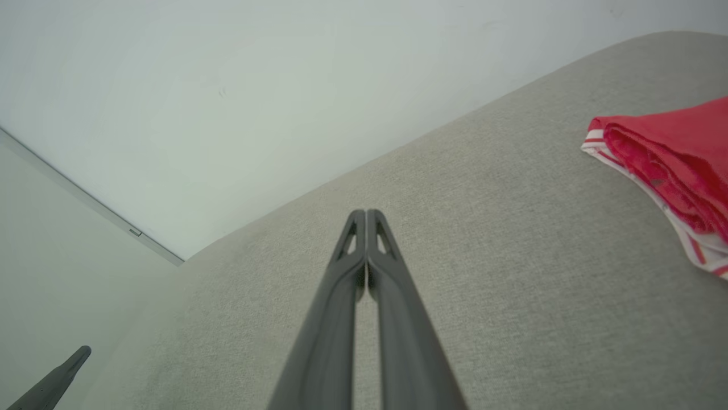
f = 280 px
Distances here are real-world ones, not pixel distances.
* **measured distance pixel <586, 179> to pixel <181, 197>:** 1011 mm
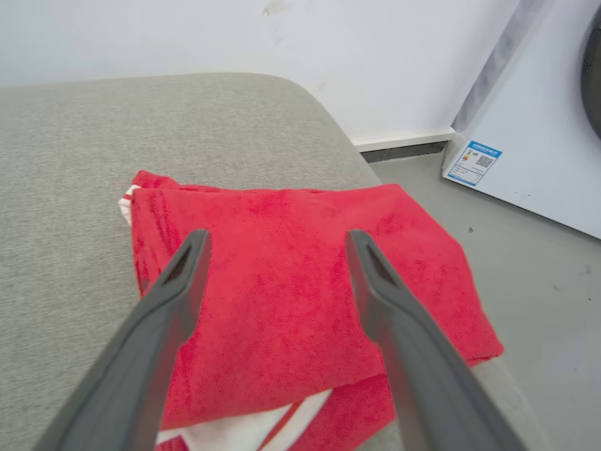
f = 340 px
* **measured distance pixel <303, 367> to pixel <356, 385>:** 34 mm
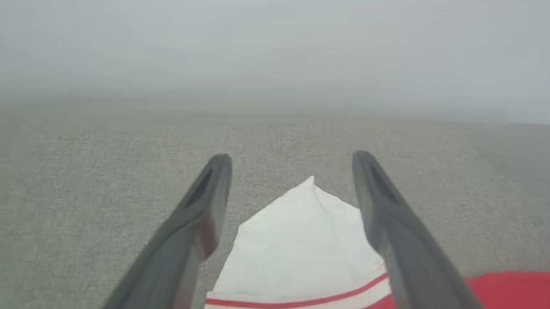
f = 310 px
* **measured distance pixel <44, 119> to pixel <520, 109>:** 903 mm
